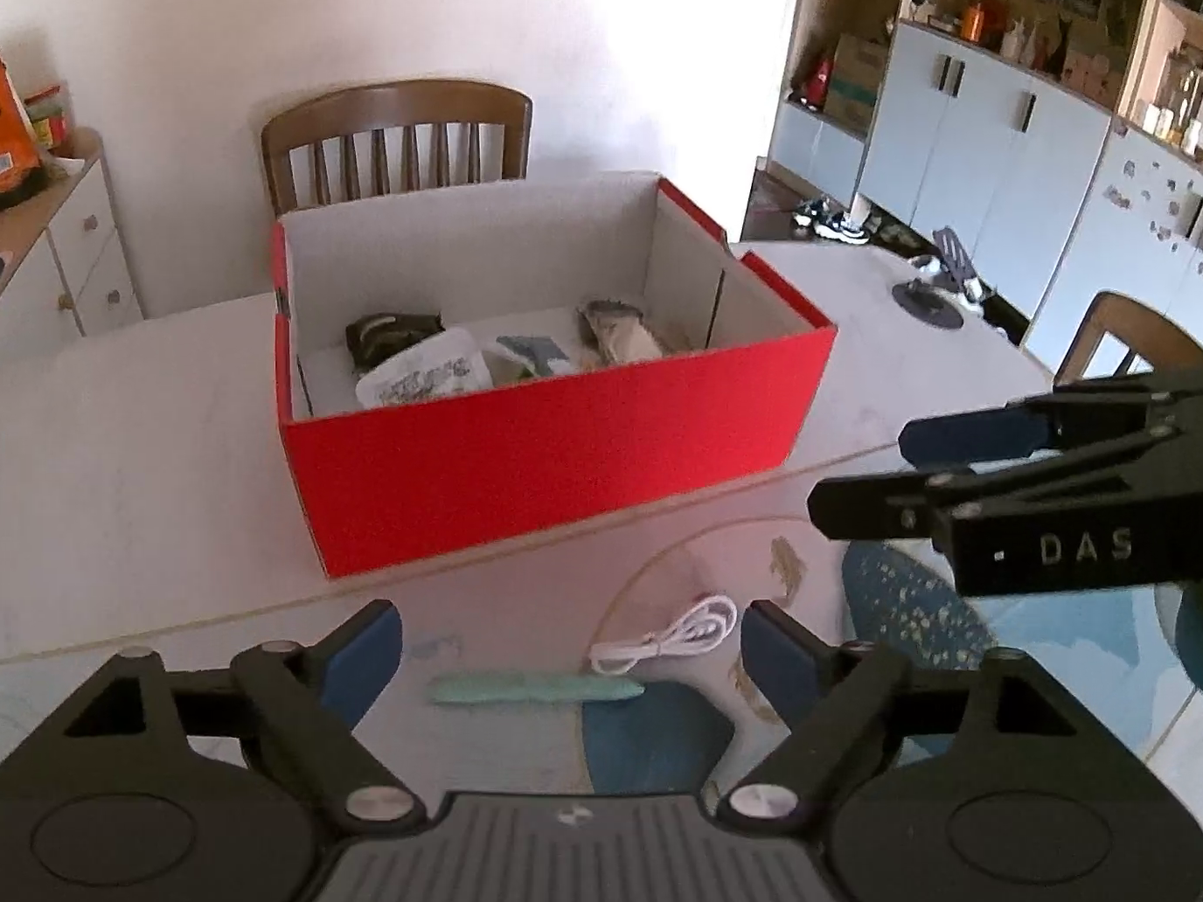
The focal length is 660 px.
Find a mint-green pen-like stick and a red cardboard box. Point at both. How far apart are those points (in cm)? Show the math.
Mint-green pen-like stick: at (536, 691), depth: about 27.0 cm
Red cardboard box: at (562, 449), depth: about 29.8 cm
Offset across the image: about 10.5 cm
Depth offset = 29.8 - 27.0 = 2.8 cm
Straight-line distance = sqrt(offset across the image^2 + depth offset^2) = sqrt(10.5^2 + 2.8^2) = 10.9 cm
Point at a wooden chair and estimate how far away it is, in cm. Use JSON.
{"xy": [397, 105], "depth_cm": 93.1}
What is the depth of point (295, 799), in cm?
5.7
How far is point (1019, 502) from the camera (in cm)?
10.9
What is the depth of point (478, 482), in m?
0.294
